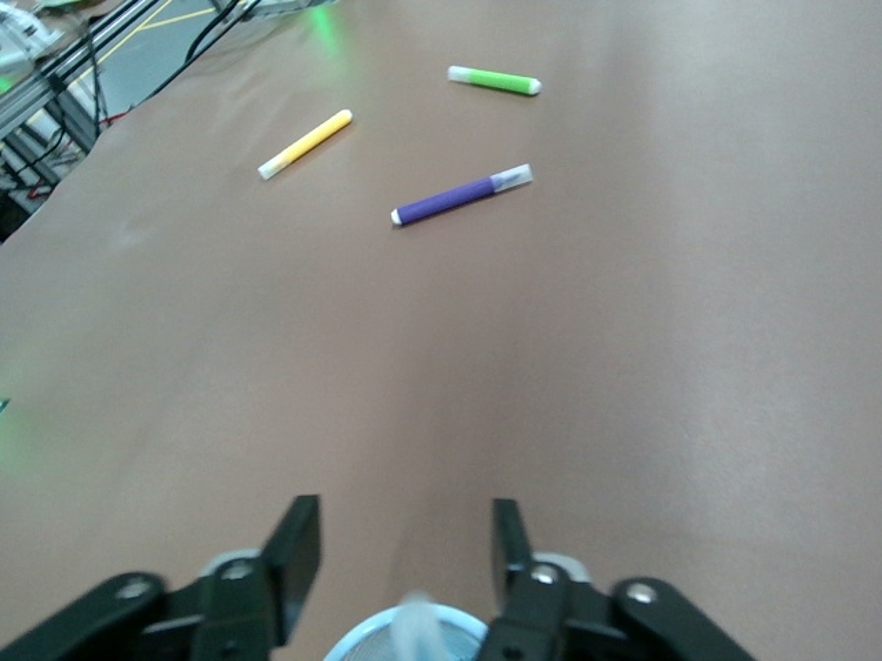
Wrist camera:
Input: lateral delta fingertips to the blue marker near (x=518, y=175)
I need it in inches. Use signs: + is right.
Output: 3.2
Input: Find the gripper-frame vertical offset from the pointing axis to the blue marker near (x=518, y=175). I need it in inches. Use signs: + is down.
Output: -6.4
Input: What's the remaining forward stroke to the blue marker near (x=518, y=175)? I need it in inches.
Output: 13.3
